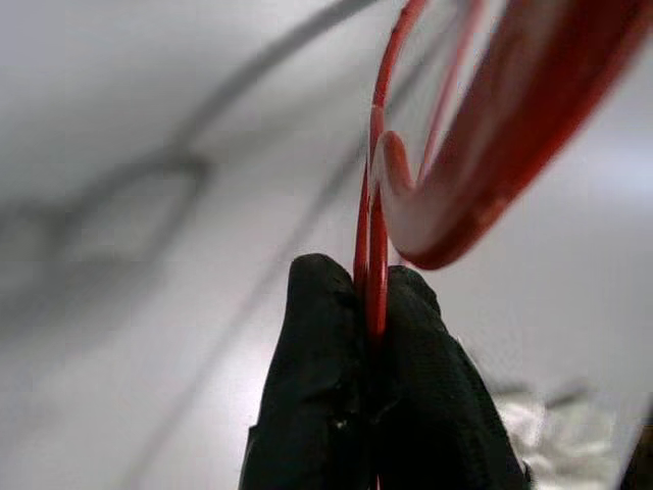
I'd like the distance from the camera to pixel (406, 390). A rough figure will do.
It's 0.06 metres away.
Is it pixel (184, 148) or pixel (423, 339) that's closer to the camera?
That would be pixel (423, 339).
Estimate how far from the lens pixel (314, 131) is. A rough figure will do.
Looks like 0.16 metres.
Would you say pixel (294, 33) lies more than 0.31 metres from where the camera is? Write 1 for yes and 0 for no.
0
From this vantage point, how far off is pixel (265, 30)? A rough figure will do.
Roughly 0.13 metres.
Where along the depth axis is pixel (282, 100), counting from the camera? A rough figure will do.
Close to 0.15 metres.
